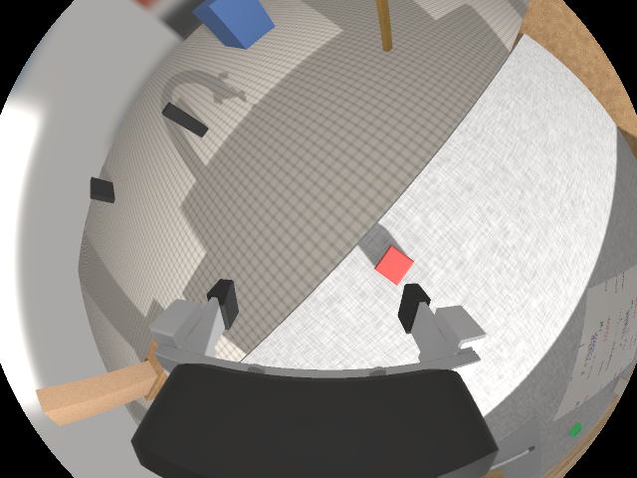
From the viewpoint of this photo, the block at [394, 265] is 161 millimeters away.
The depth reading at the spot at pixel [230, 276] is 1031 millimeters.
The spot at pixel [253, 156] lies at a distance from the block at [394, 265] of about 1082 millimeters.
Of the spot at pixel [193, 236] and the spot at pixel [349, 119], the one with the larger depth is the spot at pixel [193, 236].
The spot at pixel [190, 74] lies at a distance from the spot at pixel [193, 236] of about 1831 millimeters.
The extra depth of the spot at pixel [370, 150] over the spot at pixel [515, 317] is 724 millimeters.
